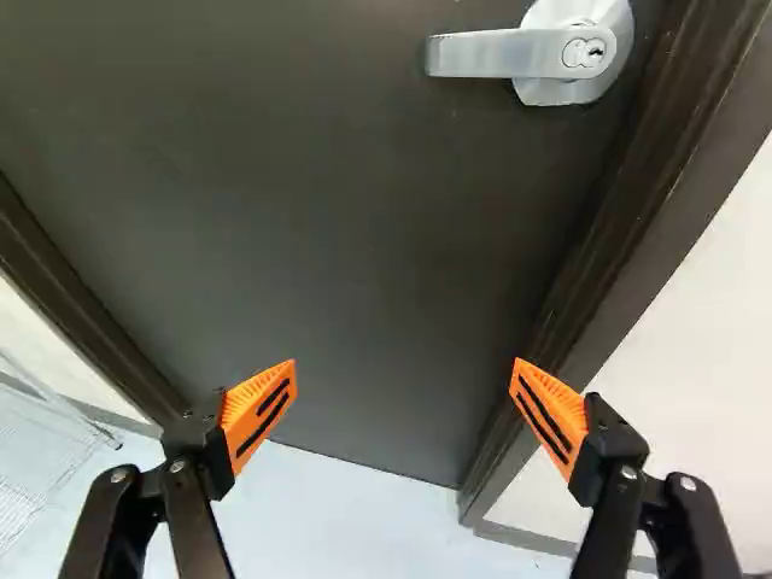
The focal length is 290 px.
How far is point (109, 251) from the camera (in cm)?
52.7
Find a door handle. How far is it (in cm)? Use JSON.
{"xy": [567, 53], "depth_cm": 19.2}
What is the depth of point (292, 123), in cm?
31.3
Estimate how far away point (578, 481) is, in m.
0.116
